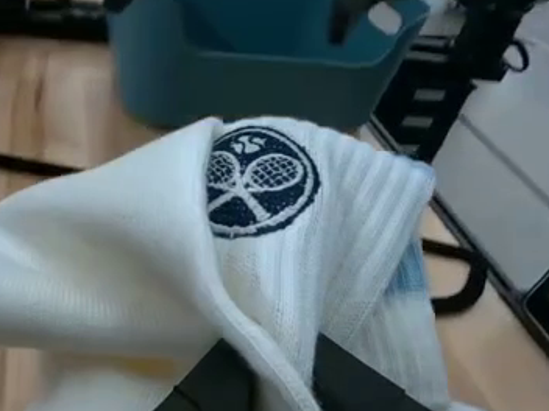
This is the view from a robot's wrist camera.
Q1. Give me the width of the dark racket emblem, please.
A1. 23 mm.

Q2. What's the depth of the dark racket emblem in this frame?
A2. 106 mm.

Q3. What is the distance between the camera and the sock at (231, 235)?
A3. 98 mm.

